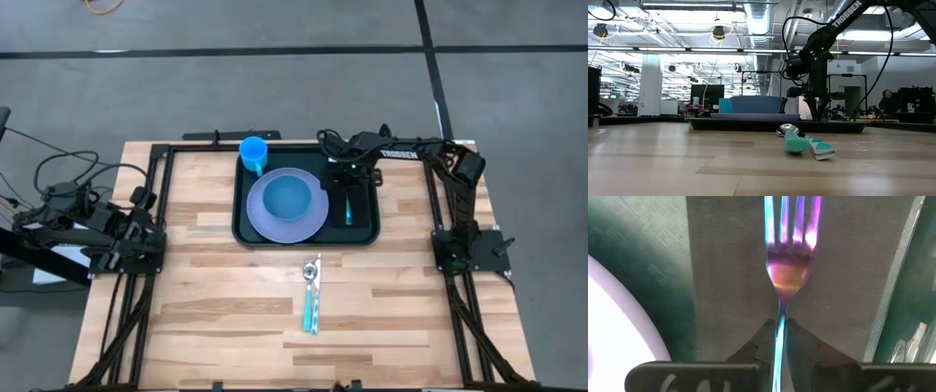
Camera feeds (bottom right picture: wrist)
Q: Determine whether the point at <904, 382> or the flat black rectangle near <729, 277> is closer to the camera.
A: point at <904, 382>
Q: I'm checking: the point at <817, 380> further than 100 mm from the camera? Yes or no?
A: No.
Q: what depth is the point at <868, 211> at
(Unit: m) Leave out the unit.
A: 0.102
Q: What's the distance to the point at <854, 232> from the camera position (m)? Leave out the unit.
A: 0.106
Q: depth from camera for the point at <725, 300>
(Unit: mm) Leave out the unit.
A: 124
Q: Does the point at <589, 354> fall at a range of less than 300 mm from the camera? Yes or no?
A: Yes.
